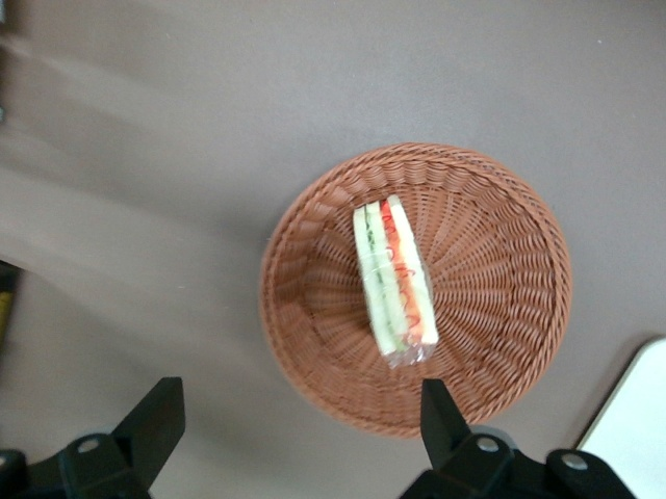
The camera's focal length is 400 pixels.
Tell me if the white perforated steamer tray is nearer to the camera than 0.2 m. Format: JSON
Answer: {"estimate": null}
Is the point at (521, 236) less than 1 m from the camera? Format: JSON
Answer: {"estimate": true}
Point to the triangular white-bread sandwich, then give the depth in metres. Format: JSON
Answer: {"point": [394, 278], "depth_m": 0.34}
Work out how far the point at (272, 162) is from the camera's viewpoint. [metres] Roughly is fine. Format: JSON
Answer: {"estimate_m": 0.41}
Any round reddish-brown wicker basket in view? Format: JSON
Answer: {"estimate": true}
